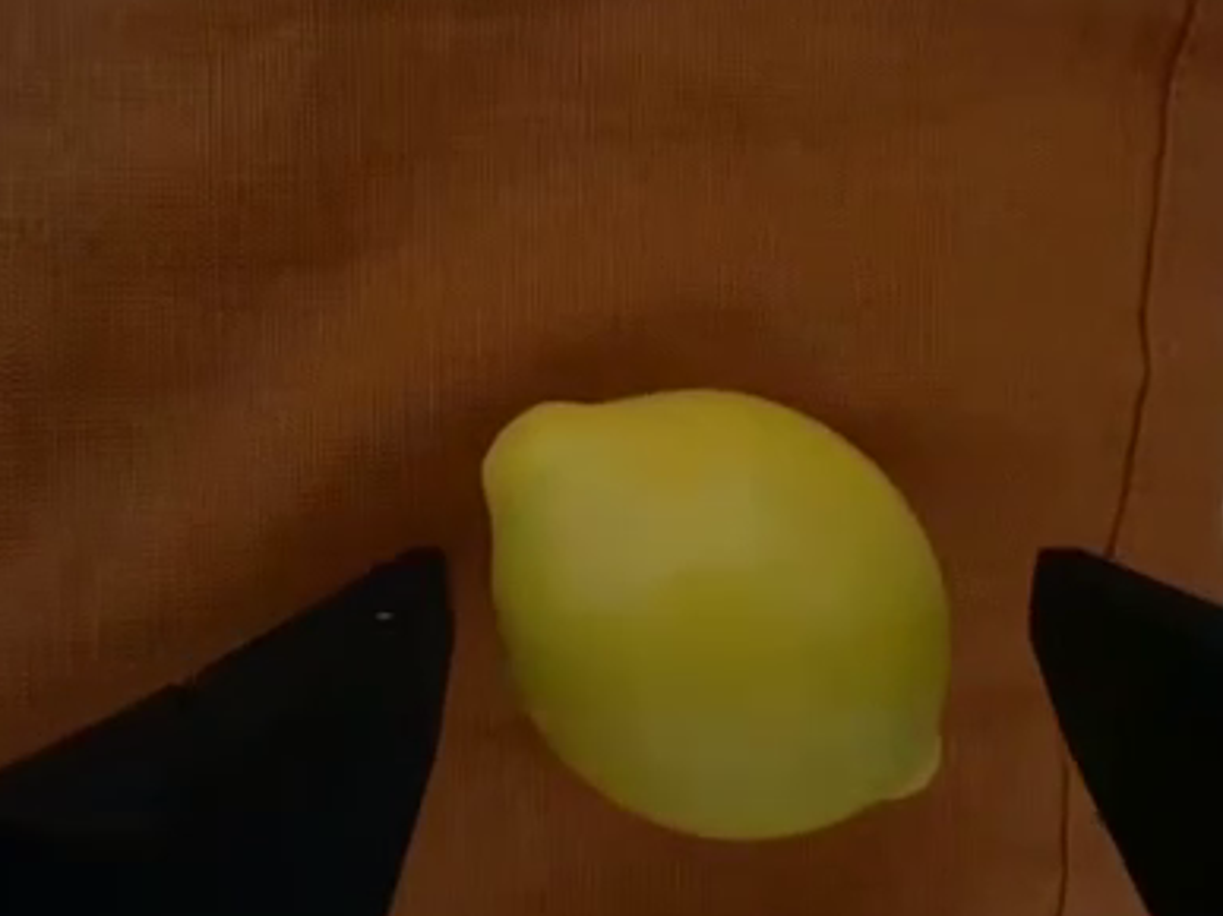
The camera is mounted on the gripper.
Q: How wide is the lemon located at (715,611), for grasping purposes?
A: 4 centimeters
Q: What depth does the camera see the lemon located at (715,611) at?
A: 9 centimeters
